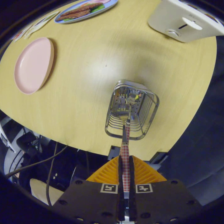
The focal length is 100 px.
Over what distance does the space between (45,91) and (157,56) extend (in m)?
0.346

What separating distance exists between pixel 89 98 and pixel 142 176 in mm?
238

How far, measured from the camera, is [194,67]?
0.621 ft

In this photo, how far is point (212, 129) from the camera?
0.403m

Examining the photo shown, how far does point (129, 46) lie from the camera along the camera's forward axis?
19.5 centimetres

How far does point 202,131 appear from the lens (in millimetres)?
479

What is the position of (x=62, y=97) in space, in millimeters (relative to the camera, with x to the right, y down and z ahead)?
(-151, -48, 270)

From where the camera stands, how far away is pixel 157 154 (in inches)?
12.95

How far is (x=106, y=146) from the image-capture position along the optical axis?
329 millimetres

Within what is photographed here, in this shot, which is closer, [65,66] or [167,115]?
[65,66]

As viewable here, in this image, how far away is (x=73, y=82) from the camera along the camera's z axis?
248 millimetres

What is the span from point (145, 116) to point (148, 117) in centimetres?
1.2

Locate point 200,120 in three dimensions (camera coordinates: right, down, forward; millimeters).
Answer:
(671, 73, 543)

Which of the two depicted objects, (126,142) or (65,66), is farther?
(65,66)

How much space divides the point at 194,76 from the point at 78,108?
365mm

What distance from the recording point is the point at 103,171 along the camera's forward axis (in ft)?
0.307

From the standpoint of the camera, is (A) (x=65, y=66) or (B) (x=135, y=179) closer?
(B) (x=135, y=179)
